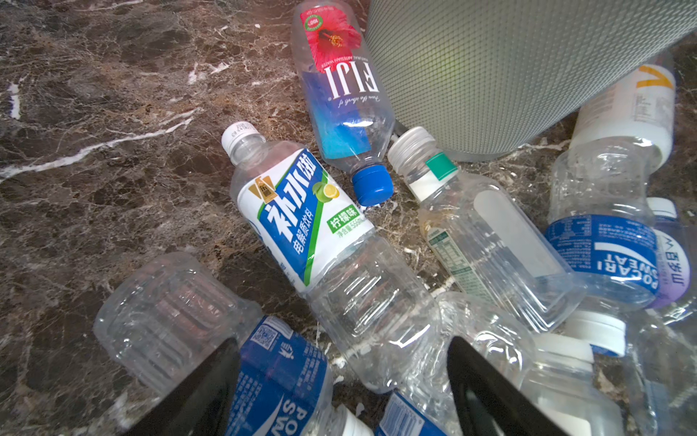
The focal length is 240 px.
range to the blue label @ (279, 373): 12.6cm
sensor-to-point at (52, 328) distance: 17.0cm
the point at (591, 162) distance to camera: 21.9cm
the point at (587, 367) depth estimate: 15.8cm
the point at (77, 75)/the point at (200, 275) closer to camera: the point at (200, 275)
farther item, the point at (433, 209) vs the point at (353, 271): the point at (433, 209)
